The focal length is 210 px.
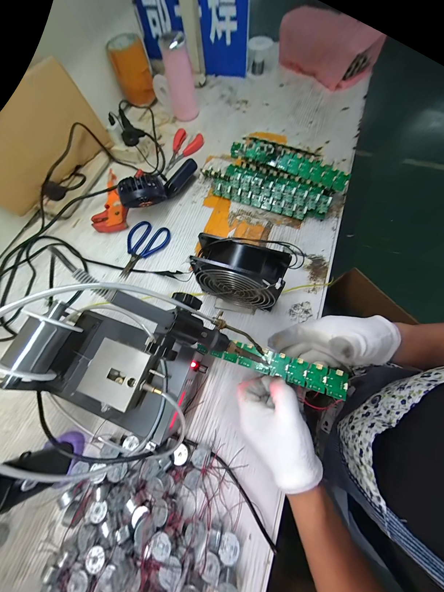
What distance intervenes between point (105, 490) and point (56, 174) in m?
0.569

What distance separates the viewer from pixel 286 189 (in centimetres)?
39.9

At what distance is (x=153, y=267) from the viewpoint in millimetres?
397

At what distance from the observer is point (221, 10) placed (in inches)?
18.90

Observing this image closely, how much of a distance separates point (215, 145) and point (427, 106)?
1.730 metres

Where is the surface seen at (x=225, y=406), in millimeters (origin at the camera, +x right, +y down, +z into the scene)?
(6, 164, 311)

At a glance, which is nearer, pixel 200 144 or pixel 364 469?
pixel 364 469

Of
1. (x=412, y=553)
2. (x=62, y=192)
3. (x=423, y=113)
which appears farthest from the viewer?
(x=423, y=113)

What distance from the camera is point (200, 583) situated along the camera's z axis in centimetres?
23.0

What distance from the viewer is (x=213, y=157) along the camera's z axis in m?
0.495

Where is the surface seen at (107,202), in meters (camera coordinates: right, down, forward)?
(-0.243, -0.199, 0.445)

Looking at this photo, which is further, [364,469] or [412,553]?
[364,469]

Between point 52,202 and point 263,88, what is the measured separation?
0.607m

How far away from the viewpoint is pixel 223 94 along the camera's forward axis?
57.3 cm

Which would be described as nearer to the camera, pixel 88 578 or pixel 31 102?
pixel 88 578

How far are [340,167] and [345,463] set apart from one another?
0.562m

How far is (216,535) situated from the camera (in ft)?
0.789

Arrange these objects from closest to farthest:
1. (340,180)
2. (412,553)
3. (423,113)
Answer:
1. (412,553)
2. (340,180)
3. (423,113)

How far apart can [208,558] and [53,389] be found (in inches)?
10.57

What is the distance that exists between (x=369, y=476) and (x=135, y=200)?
0.527 m

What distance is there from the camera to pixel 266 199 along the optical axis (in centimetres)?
41.3

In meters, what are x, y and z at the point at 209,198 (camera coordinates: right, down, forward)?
(-0.026, -0.206, 0.443)

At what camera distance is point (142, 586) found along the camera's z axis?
0.228m
